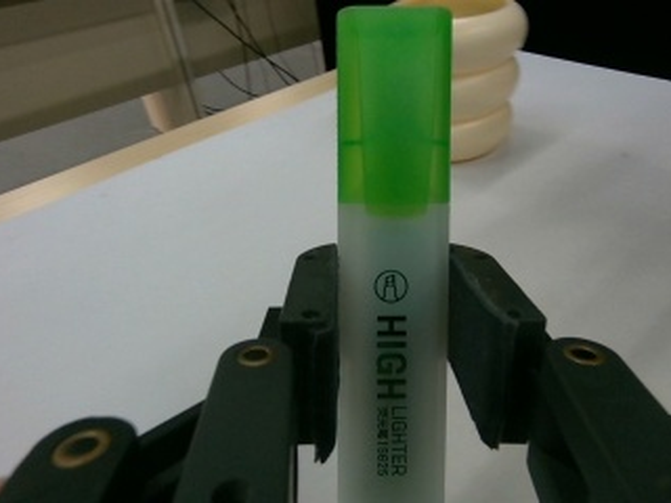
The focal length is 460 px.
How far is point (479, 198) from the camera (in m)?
0.30
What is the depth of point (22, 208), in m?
0.38
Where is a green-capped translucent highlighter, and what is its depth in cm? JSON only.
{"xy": [393, 38], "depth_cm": 7.5}
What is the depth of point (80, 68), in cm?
135.7
